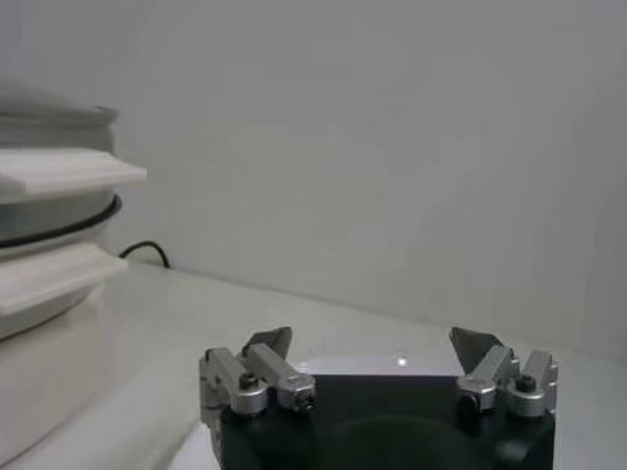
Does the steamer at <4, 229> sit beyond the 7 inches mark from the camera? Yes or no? Yes.
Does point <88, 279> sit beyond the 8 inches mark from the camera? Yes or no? Yes.
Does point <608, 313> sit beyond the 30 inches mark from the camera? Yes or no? No.
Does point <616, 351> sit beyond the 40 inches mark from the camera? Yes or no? No.
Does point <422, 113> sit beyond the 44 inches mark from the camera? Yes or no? No.
